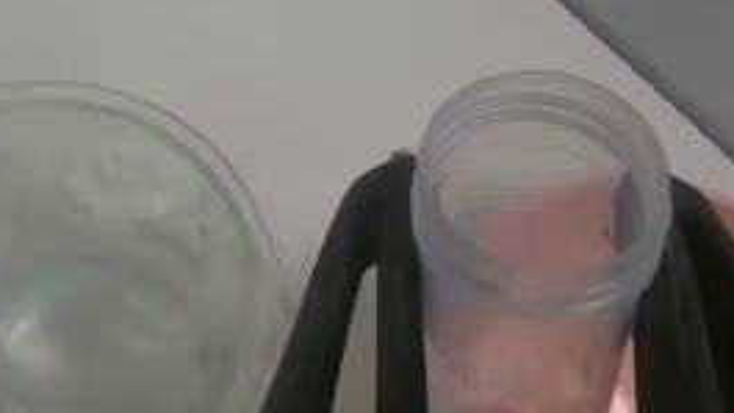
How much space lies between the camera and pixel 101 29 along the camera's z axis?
292 millimetres

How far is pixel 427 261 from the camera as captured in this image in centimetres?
10.9

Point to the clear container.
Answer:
(9,336)

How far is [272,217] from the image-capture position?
0.284 meters

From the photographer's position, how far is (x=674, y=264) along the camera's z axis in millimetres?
100

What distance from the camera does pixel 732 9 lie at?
285 mm

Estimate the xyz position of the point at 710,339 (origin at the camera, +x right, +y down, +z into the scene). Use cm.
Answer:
(3.6, 1.4, 9.2)

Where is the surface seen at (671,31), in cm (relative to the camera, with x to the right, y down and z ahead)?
(10.7, -6.1, 30.9)

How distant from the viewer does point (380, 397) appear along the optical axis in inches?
3.66

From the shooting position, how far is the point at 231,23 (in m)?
0.302

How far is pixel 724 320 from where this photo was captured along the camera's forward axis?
0.093 metres

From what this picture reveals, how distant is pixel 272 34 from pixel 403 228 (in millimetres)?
203

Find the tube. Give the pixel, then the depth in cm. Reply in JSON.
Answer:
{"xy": [527, 364], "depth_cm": 10.9}

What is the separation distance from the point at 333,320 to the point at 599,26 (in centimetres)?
25.9
